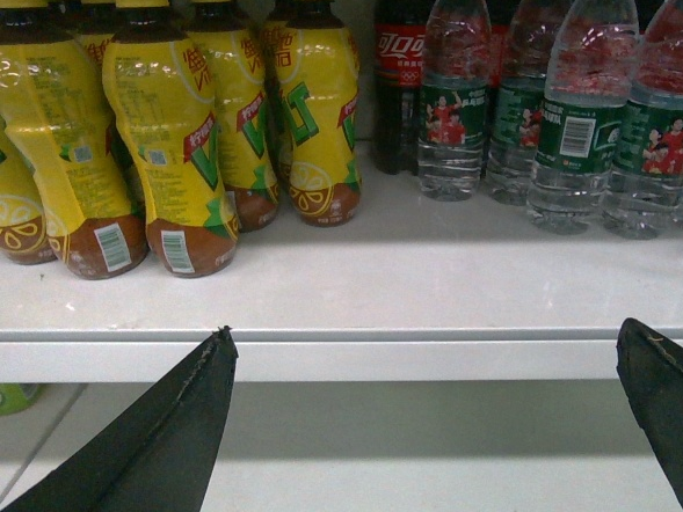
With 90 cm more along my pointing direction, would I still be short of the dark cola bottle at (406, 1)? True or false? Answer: False
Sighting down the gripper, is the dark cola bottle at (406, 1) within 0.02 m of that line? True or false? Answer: False
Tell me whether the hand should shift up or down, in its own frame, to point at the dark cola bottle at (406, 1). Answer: Up
